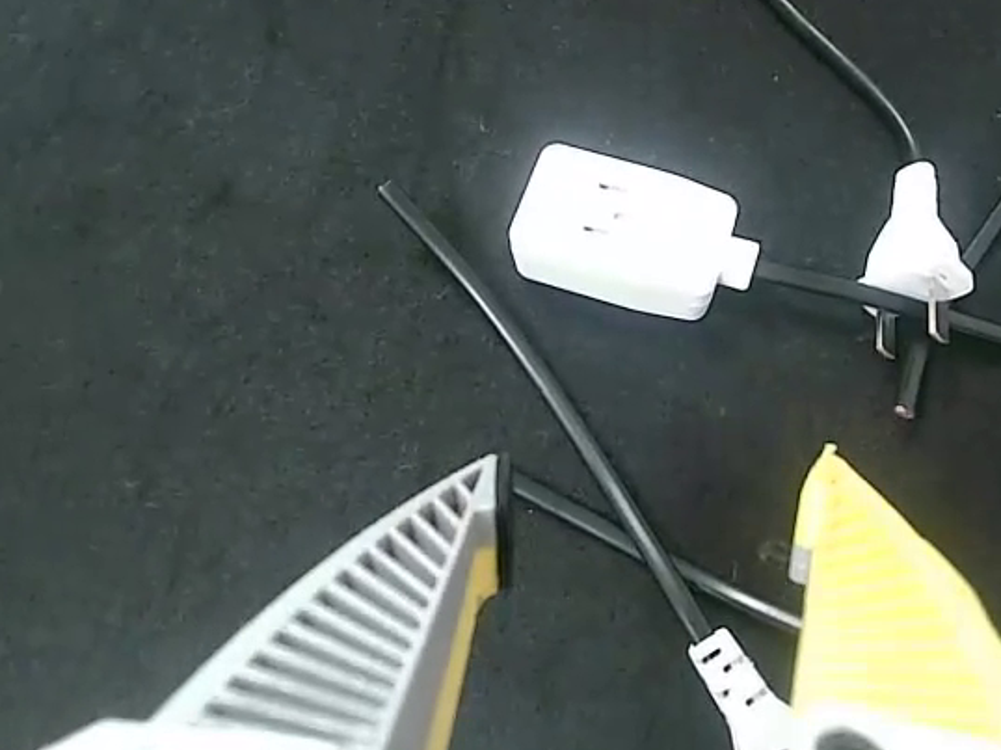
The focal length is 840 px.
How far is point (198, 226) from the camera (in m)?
0.22
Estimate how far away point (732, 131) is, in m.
0.23
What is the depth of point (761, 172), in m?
0.22
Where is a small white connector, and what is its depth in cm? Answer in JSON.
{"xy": [758, 715], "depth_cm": 16.4}
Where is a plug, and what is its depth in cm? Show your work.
Position in the image: (609, 229)
Opposite edges: (519, 203), (752, 270)
Size in pixels = sqrt((752 - 519)**2 + (270 - 203)**2) = 242 px
Physical size ~ 5.6 cm
Distance from the camera = focal length * physical size / size in pixels = 840 * 5.6 / 242 = 19.4 cm
